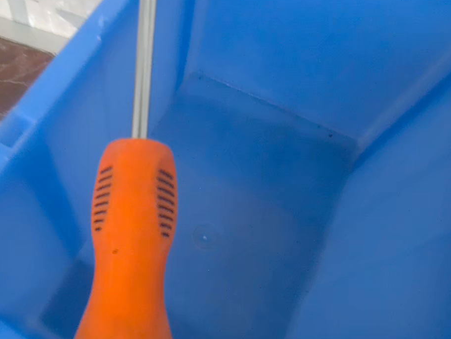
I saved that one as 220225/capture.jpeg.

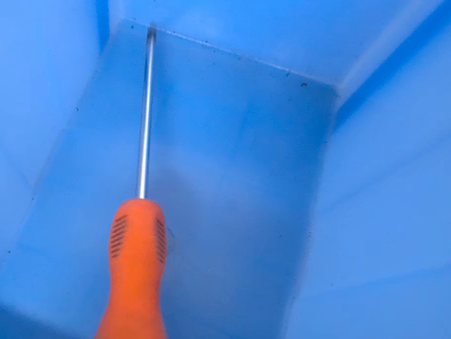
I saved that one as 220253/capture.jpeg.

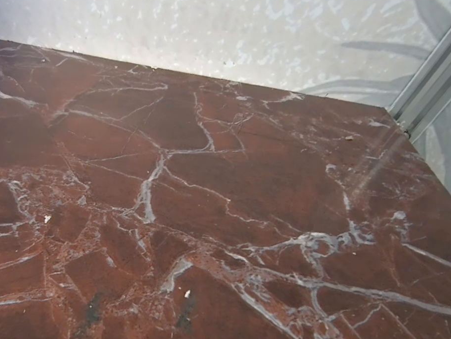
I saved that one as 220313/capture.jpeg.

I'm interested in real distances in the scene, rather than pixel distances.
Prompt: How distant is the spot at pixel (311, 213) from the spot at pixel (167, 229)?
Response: 12.0cm.

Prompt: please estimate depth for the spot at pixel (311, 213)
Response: 29.5cm.

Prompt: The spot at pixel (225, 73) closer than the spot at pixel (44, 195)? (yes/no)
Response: No.

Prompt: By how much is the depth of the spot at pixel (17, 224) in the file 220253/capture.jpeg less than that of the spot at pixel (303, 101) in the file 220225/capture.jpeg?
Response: 12.9cm.

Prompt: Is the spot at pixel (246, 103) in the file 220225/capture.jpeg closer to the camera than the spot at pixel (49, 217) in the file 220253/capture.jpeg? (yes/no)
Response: No.

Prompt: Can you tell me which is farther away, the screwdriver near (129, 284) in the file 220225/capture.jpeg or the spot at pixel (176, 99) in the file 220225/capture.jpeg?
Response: The spot at pixel (176, 99) in the file 220225/capture.jpeg.

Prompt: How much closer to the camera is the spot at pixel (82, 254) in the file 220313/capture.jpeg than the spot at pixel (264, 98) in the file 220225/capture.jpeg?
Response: 7.5cm.

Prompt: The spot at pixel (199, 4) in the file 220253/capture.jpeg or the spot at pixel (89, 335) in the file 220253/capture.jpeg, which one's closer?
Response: The spot at pixel (89, 335) in the file 220253/capture.jpeg.

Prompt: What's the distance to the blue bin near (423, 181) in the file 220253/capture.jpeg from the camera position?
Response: 12.2cm.

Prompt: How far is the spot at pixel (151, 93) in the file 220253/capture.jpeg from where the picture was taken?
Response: 17.4cm.

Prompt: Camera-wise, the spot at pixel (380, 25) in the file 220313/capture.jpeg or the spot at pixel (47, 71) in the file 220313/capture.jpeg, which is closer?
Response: The spot at pixel (47, 71) in the file 220313/capture.jpeg.

